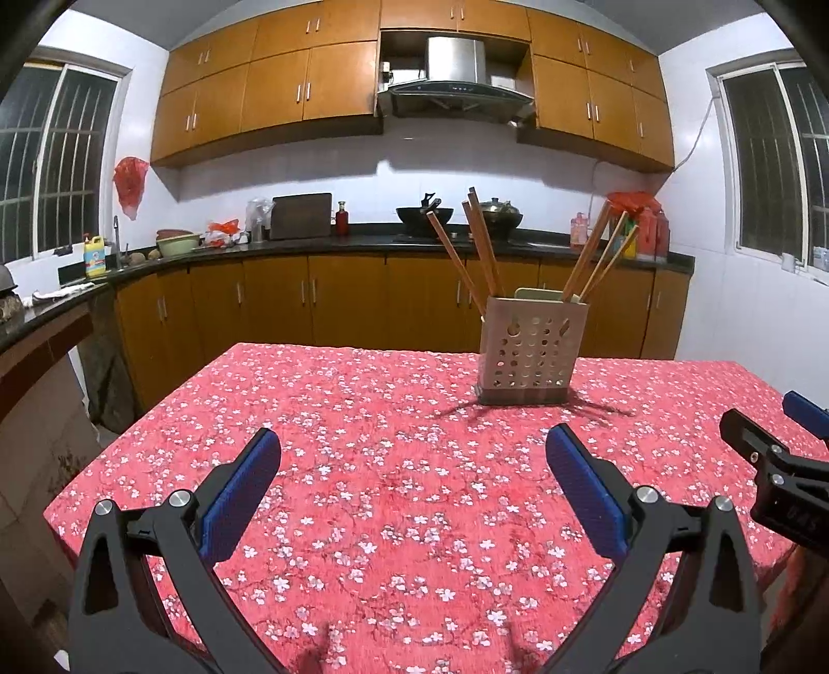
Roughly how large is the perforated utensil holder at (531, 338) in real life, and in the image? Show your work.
True size: about 15.6 cm
Opposite edges: (526, 404), (538, 289)
Size in the image = sqrt((538 - 526)^2 + (404 - 289)^2) = 116 px
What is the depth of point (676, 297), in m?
1.529
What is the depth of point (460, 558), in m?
0.194
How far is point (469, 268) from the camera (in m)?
1.502
